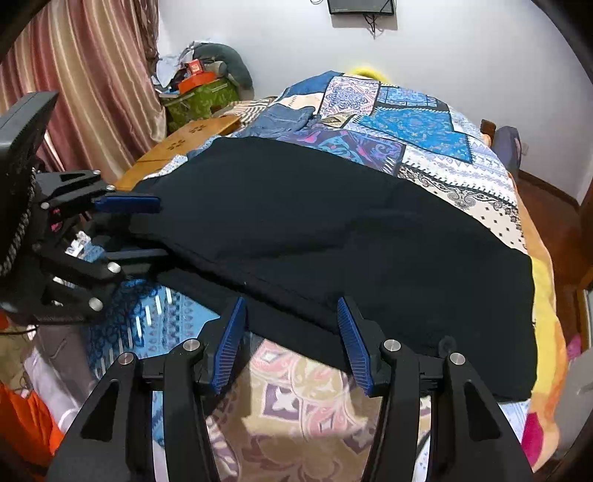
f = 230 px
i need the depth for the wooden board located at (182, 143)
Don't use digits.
seventy-four centimetres

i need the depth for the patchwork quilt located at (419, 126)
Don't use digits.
forty-one centimetres

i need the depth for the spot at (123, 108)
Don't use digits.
one hundred eleven centimetres

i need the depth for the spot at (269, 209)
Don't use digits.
seventeen centimetres

